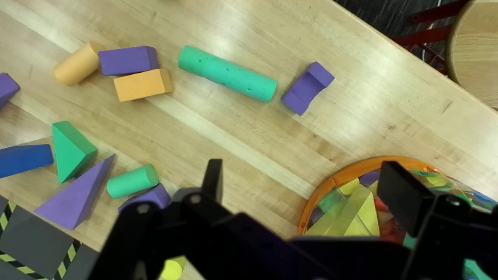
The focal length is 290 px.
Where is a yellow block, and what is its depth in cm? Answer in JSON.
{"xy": [142, 84], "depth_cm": 44.8}
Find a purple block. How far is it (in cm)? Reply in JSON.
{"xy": [130, 60], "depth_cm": 44.2}
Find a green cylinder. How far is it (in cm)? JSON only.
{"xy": [197, 62], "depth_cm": 44.2}
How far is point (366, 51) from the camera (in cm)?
45.4
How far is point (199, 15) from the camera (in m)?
0.454
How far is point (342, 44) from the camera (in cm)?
45.3
